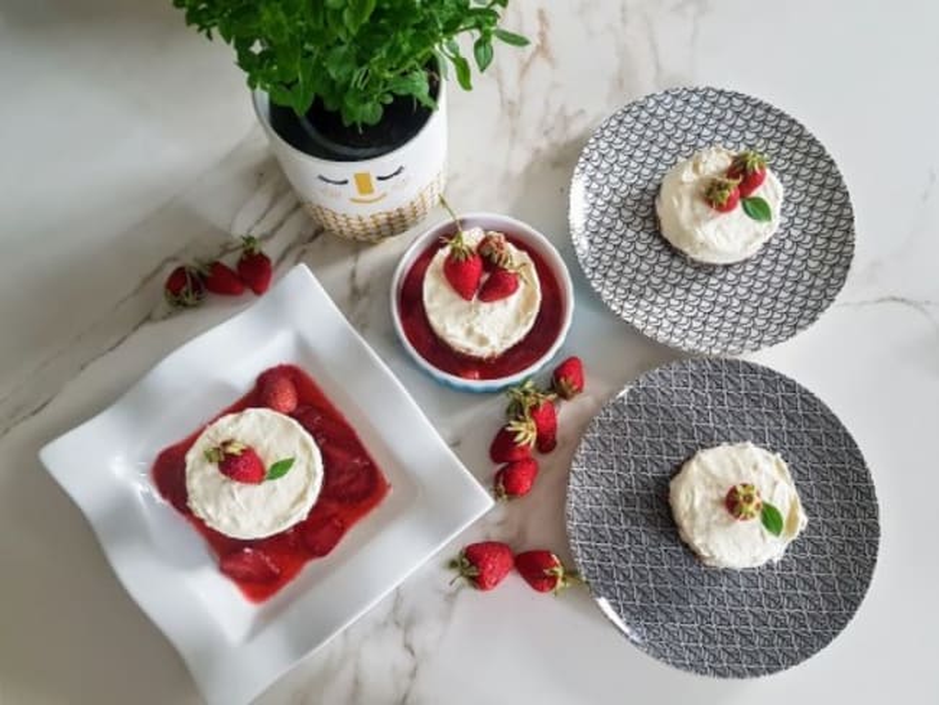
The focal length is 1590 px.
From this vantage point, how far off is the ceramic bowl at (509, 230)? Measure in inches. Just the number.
42.6
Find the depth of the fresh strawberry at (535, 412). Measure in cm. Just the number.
105.4
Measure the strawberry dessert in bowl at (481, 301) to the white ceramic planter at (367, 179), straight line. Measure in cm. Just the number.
11.3
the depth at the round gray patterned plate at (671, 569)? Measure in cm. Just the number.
104.0
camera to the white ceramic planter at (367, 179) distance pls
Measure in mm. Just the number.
1004
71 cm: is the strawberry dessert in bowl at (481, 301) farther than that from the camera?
yes
